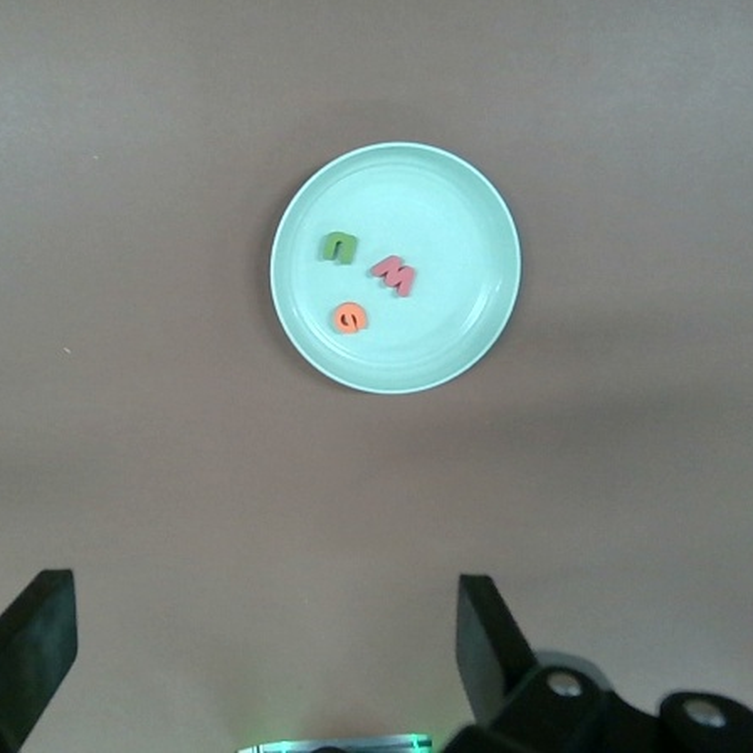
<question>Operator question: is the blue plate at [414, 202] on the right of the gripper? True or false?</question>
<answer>True.</answer>
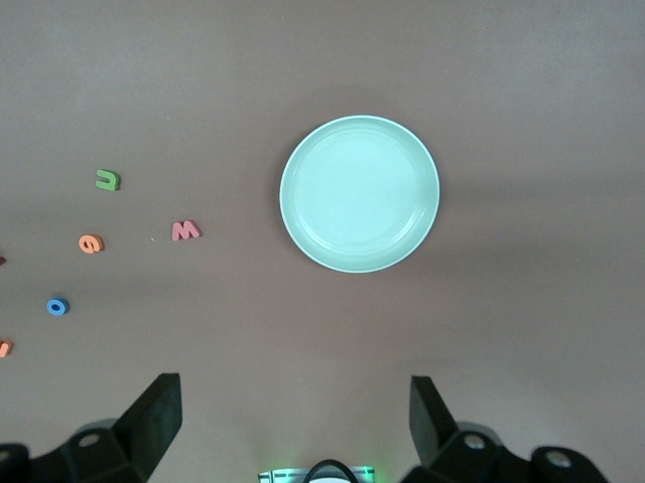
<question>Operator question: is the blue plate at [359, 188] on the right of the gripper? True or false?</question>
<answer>True.</answer>
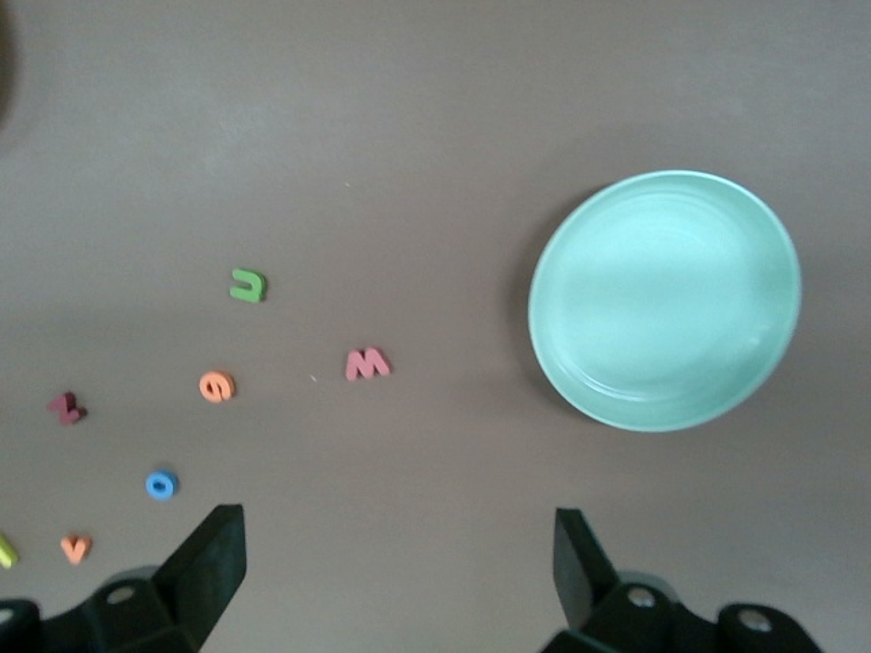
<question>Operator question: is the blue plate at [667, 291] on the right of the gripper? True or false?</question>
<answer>True.</answer>
